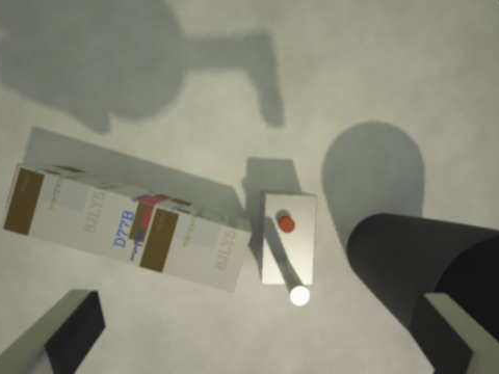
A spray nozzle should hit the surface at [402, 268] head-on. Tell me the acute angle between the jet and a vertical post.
87°

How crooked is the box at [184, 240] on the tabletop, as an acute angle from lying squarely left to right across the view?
17°

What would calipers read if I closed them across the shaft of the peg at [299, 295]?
1.0 cm

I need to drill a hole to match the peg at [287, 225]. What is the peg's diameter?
1.1 cm

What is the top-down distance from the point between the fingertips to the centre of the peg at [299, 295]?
3.2 cm

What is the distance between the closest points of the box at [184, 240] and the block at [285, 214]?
0.9 cm

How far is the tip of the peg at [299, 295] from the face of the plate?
4.7 cm

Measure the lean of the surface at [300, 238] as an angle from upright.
90°

